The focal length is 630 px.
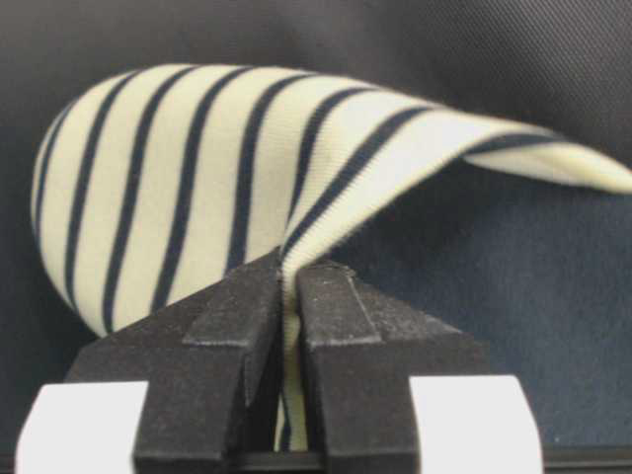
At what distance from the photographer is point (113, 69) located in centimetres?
24.3

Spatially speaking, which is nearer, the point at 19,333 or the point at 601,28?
the point at 601,28

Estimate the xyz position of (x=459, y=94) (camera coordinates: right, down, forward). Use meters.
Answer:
(0.047, -0.042, 0.190)

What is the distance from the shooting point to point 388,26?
0.197m

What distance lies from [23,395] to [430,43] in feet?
0.727

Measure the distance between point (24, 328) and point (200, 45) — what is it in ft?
0.474

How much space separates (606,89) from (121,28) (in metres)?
0.171

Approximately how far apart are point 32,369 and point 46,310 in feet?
0.092

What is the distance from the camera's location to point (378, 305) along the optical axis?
10.0 cm

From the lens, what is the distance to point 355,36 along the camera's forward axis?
0.663 ft

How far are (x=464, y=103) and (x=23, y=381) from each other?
8.52 inches

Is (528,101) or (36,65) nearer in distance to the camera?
(528,101)

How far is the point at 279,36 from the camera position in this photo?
0.214 meters

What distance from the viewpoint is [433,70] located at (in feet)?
0.631

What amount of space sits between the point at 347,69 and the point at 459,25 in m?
0.038

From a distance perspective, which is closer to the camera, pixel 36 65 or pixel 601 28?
pixel 601 28

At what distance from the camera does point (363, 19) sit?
20.0cm

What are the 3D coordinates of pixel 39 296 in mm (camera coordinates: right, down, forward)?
(-113, 27, 267)

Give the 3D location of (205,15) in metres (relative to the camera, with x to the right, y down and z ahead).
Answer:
(-0.035, -0.078, 0.224)

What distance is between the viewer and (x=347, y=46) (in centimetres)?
20.4

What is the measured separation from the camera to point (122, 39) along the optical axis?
9.43 inches
